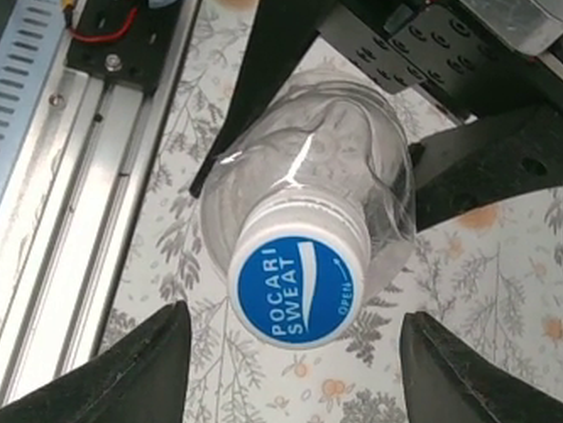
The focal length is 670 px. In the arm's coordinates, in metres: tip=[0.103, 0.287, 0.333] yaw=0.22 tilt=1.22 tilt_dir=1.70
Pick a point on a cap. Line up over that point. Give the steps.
Cap: at (301, 258)
Spot straight below the gripper: (294, 324)
Error right in the image ≈ -0.003 m
Error up in the image ≈ 0.010 m
Image right, in the arm's axes = (cos(yaw), sin(yaw)) = (cos(0.22), sin(0.22)) = (0.976, 0.218)
Image up, in the arm's axes = (-sin(yaw), cos(yaw)) = (-0.218, 0.976)
Move = error right × image right + error up × image up = -0.003 × (0.976, 0.218) + 0.010 × (-0.218, 0.976) = (-0.005, 0.009) m
New position = tip + move = (0.103, 0.287) + (-0.005, 0.009) = (0.098, 0.296) m
Distance to move = √((-0.005)² + 0.009²) = 0.010 m
Lined up before the move (within 0.02 m)? 0.010 < 0.02, so yes
